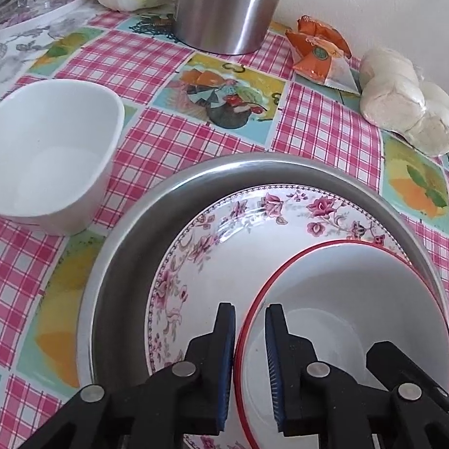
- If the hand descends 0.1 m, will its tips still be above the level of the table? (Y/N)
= N
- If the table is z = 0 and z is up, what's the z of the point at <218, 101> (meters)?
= 0.000
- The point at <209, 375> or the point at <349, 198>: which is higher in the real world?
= point at <209, 375>
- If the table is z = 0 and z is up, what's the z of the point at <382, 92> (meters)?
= 0.049
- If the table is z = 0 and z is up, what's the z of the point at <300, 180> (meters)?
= 0.053
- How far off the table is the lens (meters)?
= 0.199
